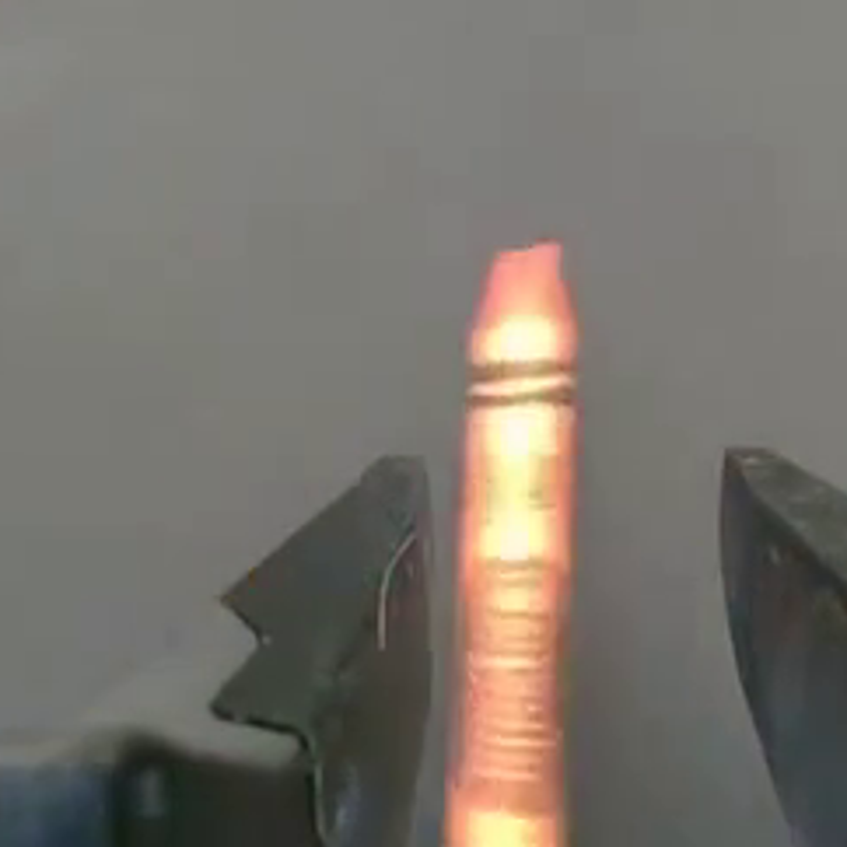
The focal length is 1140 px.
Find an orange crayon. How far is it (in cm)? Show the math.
Pixel: (516, 540)
Edge pixels: (460, 600), (565, 603)
Apparent size = √((565 - 460)² + (603 - 600)²) = 105 px
Physical size ≈ 1.3 cm
Distance = focal length × physical size / apparent size = 1140 × 1.3 / 105 = 14.1 cm
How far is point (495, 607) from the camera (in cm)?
13.6
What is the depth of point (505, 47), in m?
0.17
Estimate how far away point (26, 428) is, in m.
0.15
